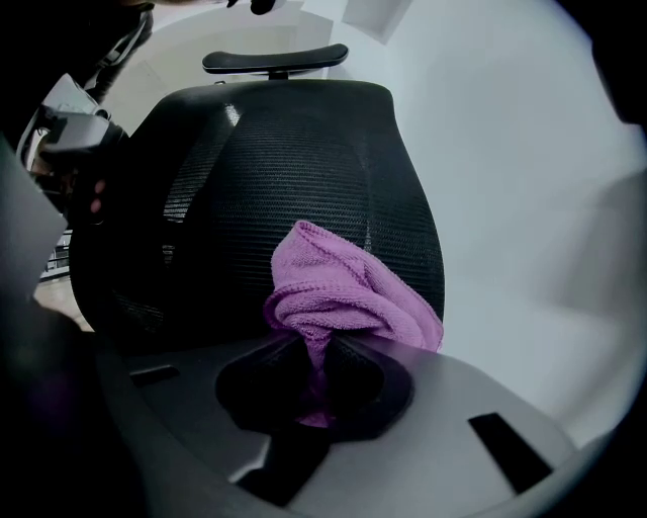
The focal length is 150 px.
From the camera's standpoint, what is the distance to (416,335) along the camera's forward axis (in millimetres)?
79

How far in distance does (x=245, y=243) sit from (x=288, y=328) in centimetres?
6.7

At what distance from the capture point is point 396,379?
42 mm

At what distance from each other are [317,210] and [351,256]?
0.148 ft

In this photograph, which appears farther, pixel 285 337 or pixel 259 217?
pixel 259 217

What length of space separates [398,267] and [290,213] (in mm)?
95

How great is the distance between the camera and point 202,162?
117mm

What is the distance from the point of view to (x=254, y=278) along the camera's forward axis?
10.3cm

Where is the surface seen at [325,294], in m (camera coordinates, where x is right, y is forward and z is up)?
(0.004, 0.086, -0.024)

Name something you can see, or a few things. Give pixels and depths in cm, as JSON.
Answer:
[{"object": "bunched purple cloth", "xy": [344, 288], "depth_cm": 8.6}]

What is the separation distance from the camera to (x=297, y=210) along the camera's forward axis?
4.50 inches

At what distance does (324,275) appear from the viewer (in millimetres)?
94

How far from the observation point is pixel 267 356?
6.1 cm

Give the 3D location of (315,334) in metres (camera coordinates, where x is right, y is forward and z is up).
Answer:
(-0.001, 0.087, -0.050)

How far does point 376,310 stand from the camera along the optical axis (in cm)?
8.2

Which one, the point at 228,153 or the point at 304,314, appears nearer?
the point at 304,314

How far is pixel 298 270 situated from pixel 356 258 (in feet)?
0.125

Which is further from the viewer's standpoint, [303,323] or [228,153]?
[228,153]
